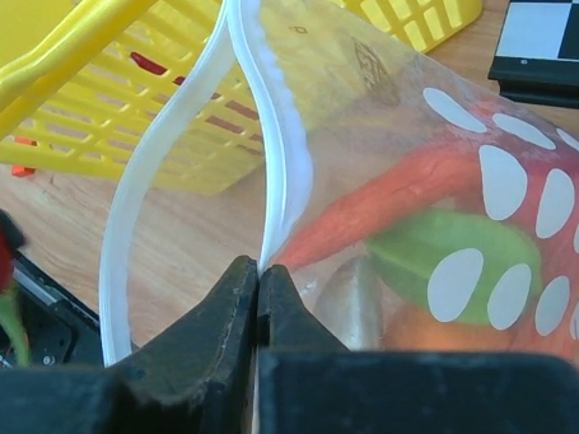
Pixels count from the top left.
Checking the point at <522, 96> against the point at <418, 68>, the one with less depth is the point at <418, 68>.
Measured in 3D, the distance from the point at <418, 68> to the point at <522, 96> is 19.3 centimeters.
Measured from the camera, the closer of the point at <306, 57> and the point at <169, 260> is the point at <306, 57>.
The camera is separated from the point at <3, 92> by 24.0 centimeters.
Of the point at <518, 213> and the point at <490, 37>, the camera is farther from the point at <490, 37>.
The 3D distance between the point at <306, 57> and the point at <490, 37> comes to 27.5 centimeters.
